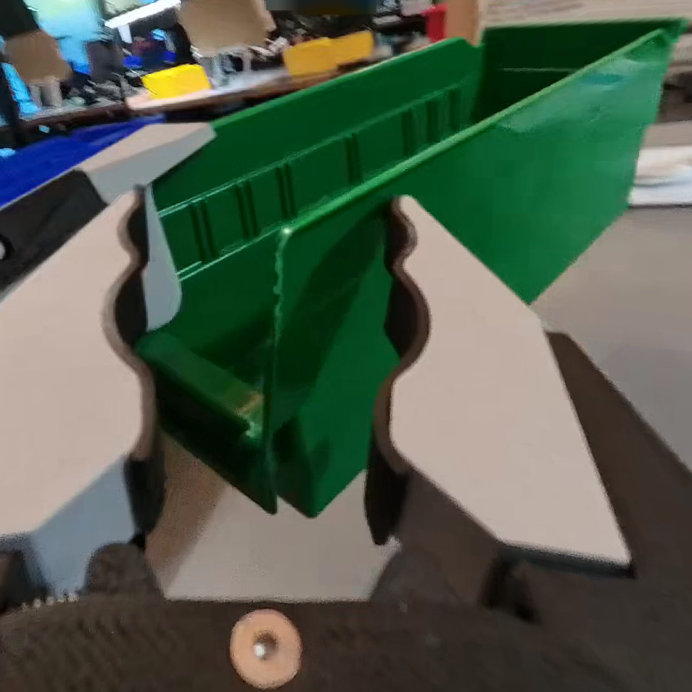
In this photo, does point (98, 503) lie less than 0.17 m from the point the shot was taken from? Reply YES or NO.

YES.

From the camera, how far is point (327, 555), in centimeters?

About 28.2 cm.

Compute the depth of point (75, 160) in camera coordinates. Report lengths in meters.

About 0.737 m.

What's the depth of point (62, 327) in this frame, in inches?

About 3.4 in.

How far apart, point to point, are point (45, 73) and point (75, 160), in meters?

About 2.257 m.

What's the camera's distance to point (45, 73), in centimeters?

About 243.3 cm.

